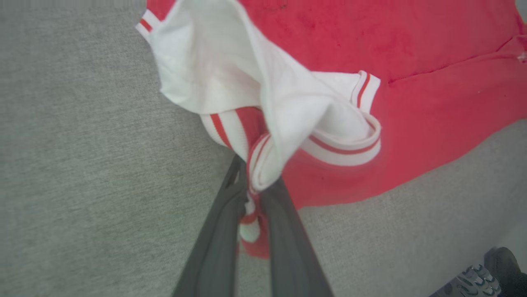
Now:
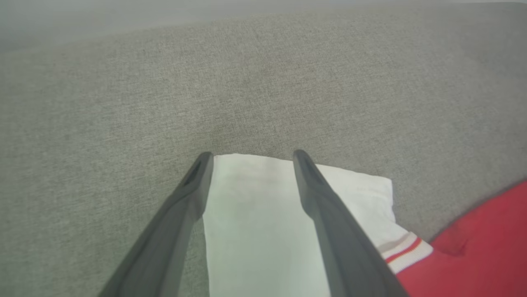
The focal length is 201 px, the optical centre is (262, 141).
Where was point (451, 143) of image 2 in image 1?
out of view
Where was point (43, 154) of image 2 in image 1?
out of view
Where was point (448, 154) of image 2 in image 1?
out of view
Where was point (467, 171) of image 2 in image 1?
out of view
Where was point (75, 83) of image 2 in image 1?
out of view
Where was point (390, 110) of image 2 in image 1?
out of view
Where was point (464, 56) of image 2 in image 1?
out of view
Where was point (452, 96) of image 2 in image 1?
out of view
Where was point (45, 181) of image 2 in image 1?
out of view
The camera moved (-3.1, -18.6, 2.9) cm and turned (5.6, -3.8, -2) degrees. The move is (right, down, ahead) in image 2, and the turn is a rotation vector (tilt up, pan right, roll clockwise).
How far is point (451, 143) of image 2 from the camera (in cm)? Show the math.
Match in image 1: out of view, so can't triangulate
Depth ≈ 19.0 cm
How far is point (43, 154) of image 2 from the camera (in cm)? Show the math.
Match in image 1: out of view, so can't triangulate
Depth ≈ 14.5 cm
